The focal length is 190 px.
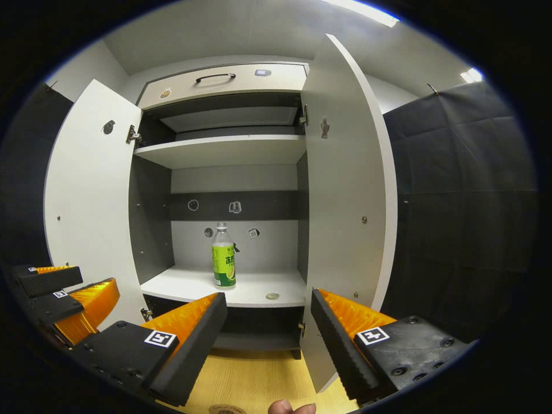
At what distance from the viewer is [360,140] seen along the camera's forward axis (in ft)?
0.593

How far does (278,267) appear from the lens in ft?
2.294

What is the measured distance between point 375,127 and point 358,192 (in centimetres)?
8.6

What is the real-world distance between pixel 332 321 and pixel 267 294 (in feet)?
1.402

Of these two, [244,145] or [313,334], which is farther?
[244,145]

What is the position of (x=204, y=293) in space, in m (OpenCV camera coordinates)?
(-0.197, 0.275, 0.433)

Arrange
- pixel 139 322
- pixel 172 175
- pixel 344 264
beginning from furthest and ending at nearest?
pixel 172 175 → pixel 139 322 → pixel 344 264

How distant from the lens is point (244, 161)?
23.90 inches

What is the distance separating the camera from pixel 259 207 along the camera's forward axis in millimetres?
689

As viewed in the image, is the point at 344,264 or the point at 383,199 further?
the point at 344,264

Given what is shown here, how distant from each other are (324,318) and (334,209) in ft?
0.659

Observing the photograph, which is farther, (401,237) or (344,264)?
(401,237)

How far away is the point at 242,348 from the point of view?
0.417 metres

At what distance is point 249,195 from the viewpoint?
2.243 ft

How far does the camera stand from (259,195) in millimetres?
687

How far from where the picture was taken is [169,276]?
1.691 feet

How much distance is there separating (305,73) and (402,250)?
41.50 inches

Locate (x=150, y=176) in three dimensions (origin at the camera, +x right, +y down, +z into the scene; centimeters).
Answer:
(-40.6, -11.8, 49.3)

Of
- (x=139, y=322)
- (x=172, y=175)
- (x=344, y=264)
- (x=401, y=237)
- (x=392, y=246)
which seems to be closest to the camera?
(x=392, y=246)

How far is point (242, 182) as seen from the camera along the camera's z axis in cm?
68.0

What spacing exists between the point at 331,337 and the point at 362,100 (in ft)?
0.805

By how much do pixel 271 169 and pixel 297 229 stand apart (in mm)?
282

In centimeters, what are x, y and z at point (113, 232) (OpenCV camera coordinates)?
(-37.3, 6.3, 29.7)
